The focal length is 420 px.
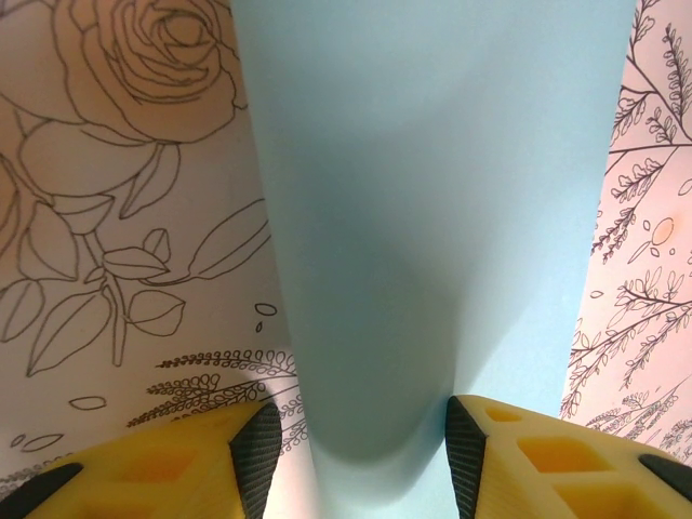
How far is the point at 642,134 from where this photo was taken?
10.5 cm

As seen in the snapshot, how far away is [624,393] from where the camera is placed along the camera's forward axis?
0.157m

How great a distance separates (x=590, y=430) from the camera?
71 millimetres

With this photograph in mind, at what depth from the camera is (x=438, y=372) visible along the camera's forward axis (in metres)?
0.102

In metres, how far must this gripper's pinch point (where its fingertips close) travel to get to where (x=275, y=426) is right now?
0.018

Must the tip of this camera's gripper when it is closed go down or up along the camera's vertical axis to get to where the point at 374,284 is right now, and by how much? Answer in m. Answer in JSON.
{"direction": "up", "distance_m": 0.029}

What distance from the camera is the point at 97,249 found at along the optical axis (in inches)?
2.55

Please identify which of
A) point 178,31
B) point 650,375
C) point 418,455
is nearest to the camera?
point 178,31

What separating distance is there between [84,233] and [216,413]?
0.135 feet

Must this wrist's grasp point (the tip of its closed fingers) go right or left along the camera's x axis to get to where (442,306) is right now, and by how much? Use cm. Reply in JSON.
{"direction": "right", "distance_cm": 1.9}

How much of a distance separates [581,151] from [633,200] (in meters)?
0.030

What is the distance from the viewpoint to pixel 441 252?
8.8 cm

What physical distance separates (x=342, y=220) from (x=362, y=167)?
10 millimetres

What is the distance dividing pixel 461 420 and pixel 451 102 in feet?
0.198

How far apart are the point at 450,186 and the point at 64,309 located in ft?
0.232

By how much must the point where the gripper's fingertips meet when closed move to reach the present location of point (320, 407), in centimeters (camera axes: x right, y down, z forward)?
(-0.8, -0.1, 0.1)

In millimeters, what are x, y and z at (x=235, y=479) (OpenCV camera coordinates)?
(-19, 37, 71)

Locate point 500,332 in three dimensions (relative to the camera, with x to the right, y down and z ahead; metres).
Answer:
(0.039, 0.019, 0.108)

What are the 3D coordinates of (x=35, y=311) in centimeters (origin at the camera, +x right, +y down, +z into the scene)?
(-4.9, 0.8, 6.5)

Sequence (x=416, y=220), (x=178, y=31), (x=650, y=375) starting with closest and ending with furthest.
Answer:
(x=178, y=31), (x=416, y=220), (x=650, y=375)

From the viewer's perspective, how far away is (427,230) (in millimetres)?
84

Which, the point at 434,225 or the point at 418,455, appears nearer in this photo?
the point at 434,225

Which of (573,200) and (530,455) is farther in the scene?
(573,200)

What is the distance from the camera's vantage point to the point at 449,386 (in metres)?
0.106

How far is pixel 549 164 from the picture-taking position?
3.67 inches
